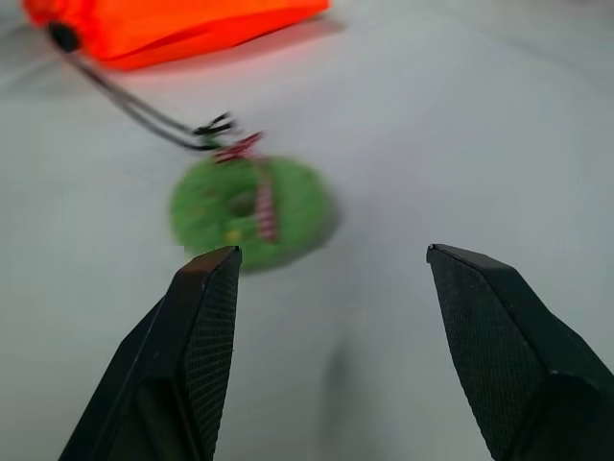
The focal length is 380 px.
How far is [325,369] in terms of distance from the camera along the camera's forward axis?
133 millimetres

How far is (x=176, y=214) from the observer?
17.8 cm

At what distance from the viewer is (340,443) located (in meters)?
0.12

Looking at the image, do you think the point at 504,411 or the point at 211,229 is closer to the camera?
the point at 504,411

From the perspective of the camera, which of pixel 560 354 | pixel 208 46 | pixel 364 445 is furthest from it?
pixel 208 46

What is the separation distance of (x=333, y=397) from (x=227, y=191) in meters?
0.10

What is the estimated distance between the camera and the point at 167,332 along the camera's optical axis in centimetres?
6.3

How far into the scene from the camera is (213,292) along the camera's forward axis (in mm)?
75

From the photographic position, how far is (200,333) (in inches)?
2.63

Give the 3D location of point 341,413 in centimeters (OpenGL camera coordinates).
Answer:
(1.3, -6.0, -12.3)

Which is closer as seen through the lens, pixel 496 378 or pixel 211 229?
pixel 496 378

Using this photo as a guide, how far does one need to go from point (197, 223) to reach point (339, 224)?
67mm

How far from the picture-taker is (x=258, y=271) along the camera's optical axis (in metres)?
0.17

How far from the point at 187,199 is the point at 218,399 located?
12.3 cm

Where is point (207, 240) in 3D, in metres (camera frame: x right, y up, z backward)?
(-0.042, -0.005, -0.170)

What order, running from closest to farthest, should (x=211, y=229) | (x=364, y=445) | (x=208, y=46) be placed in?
1. (x=364, y=445)
2. (x=211, y=229)
3. (x=208, y=46)

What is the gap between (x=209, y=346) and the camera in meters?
0.07

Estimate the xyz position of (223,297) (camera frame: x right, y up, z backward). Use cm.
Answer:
(-1.7, -1.4, -8.1)

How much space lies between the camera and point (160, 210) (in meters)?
0.19

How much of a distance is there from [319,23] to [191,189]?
8.31 inches

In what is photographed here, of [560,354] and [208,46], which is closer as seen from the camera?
[560,354]

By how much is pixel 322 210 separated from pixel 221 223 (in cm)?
4.9
